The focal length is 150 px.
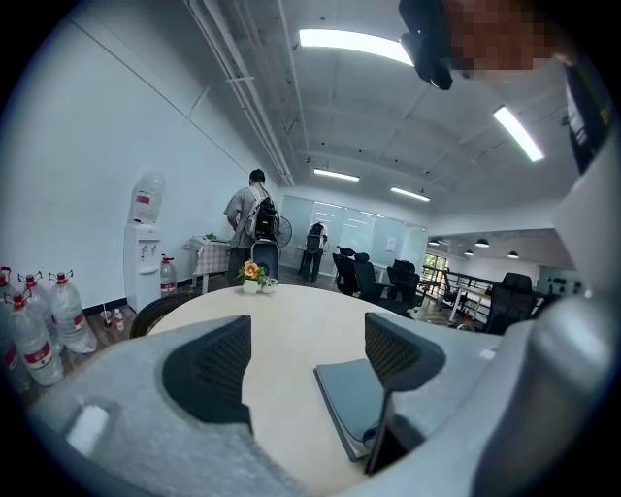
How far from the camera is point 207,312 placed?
387mm

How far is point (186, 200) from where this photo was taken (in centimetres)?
152.5

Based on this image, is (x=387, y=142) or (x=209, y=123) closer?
(x=209, y=123)

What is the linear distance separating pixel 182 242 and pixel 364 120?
3923 millimetres

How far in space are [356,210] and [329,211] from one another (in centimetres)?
91.4

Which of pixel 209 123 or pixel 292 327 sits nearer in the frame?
pixel 292 327

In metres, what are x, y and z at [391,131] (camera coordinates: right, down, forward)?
(1.804, -2.484, 2.476)

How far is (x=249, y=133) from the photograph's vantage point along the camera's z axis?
243.0cm

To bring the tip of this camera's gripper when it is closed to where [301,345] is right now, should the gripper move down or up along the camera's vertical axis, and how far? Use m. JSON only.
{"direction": "down", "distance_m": 0.224}

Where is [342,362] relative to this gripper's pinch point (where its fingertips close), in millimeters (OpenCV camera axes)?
(76, 247, 200)

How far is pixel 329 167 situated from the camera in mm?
4452

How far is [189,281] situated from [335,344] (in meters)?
2.386

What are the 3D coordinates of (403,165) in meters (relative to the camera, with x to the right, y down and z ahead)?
(2.710, -2.290, 3.490)

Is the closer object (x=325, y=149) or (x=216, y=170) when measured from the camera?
(x=216, y=170)

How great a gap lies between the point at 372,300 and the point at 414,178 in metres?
3.914

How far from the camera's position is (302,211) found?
4.766 m

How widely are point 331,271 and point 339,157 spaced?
3448 mm

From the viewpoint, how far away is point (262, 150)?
3150mm

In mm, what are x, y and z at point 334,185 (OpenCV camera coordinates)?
(852, -1994, 4701)

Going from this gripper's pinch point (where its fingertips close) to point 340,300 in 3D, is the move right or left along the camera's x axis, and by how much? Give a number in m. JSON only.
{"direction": "right", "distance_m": 0.163}

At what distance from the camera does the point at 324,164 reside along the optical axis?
4.328 m

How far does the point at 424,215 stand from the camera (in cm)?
452.8

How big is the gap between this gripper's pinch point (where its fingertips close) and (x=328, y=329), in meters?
0.431

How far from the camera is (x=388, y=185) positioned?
458.2 centimetres

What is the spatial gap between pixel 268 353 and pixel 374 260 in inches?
194.42

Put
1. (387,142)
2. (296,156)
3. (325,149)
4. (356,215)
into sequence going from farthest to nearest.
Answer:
(356,215)
(296,156)
(325,149)
(387,142)

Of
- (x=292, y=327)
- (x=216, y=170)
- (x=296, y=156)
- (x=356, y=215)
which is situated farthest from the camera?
(x=356, y=215)
